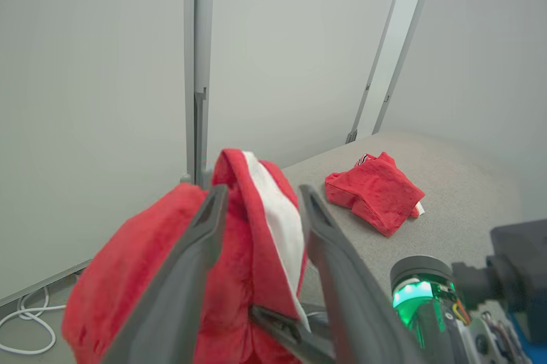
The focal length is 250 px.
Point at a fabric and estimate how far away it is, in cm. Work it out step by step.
Location: (374, 190)
Edges: (351, 169), (401, 224)
Apparent size = sqrt((401 - 351)^2 + (224 - 169)^2) = 74 px
Actual size: about 13.3 cm
Depth = focal length * actual size / apparent size = 250 * 13.3 / 74 = 44.9 cm
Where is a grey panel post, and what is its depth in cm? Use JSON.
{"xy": [383, 111], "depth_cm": 142.7}
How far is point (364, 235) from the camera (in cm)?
43.4
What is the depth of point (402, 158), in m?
0.756
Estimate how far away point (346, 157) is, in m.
0.740
